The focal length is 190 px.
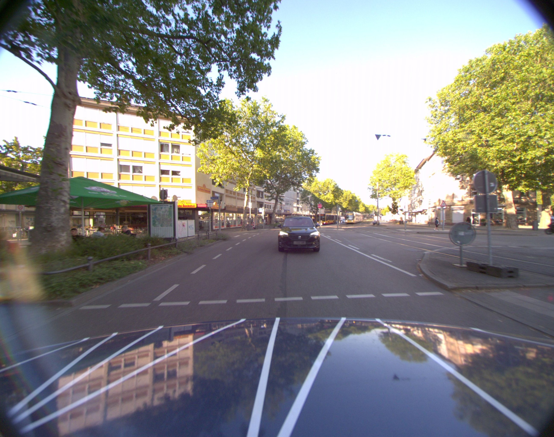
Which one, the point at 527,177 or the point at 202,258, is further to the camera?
the point at 527,177

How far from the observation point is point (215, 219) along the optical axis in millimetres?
30928

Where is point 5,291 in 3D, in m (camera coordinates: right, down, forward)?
(-5.07, 1.31, 3.62)

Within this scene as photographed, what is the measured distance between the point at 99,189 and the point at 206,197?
20.8 m

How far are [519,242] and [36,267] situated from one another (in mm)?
22027

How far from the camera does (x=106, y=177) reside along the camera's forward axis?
2200cm

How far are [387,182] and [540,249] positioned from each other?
4348 centimetres

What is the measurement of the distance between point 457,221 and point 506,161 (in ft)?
50.8

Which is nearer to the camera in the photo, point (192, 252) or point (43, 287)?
point (43, 287)

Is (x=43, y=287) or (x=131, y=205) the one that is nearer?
(x=43, y=287)

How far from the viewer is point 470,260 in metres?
7.42

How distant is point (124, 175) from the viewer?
74.2 feet

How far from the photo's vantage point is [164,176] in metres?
24.5

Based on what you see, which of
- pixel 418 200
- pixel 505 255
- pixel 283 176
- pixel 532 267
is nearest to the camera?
pixel 532 267

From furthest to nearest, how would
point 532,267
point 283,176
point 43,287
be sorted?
1. point 283,176
2. point 532,267
3. point 43,287

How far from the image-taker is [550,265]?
6.50m

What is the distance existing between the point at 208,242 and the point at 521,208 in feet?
175

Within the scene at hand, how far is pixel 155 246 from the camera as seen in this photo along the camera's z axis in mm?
7940

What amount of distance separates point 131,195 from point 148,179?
1793cm

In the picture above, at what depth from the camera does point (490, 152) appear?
2123 cm

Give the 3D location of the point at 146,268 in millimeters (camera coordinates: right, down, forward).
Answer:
(-4152, 1510, 6160)

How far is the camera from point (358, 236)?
1755 centimetres

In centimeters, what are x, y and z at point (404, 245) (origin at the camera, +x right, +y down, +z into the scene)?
(752, 149, 1159)
